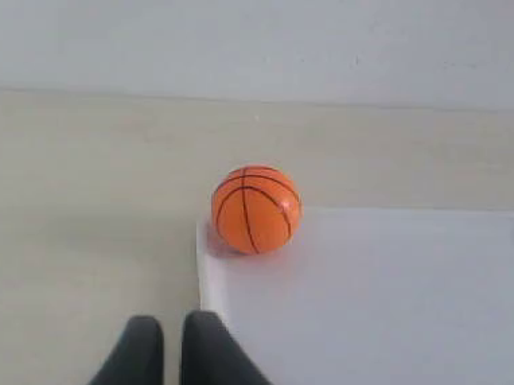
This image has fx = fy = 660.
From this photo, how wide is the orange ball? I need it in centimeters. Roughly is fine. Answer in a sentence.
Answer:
The orange ball is roughly 6 centimetres across.
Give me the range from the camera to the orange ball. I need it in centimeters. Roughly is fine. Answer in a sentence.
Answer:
The estimated depth of the orange ball from the camera is 42 centimetres.
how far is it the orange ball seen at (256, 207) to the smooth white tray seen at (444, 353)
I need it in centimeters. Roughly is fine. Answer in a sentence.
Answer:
distance from the orange ball to the smooth white tray is roughly 14 centimetres
